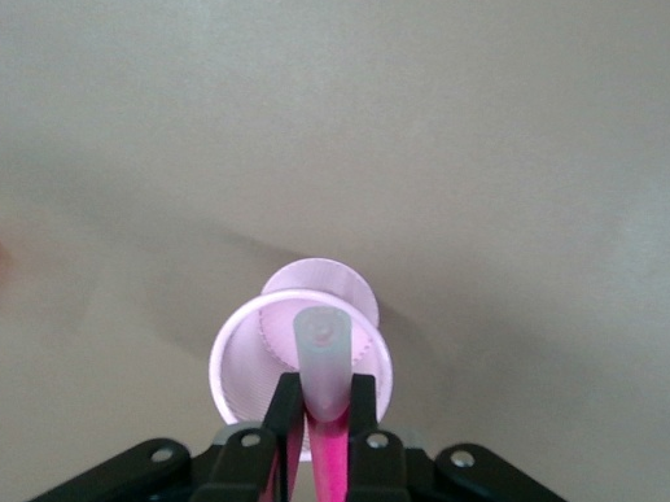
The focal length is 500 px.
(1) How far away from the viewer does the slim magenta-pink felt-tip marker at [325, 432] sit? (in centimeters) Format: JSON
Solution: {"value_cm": 15.9}
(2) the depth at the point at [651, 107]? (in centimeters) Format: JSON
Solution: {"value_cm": 30.8}
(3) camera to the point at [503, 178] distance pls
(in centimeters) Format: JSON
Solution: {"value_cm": 32.2}
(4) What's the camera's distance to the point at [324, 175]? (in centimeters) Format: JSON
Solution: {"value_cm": 32.8}
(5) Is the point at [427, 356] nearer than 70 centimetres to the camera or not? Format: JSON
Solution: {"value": true}
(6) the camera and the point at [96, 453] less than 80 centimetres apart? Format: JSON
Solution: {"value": true}
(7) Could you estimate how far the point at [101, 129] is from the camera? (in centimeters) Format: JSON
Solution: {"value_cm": 33.1}
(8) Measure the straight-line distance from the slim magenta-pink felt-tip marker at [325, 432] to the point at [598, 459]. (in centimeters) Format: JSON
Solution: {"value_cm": 28.7}
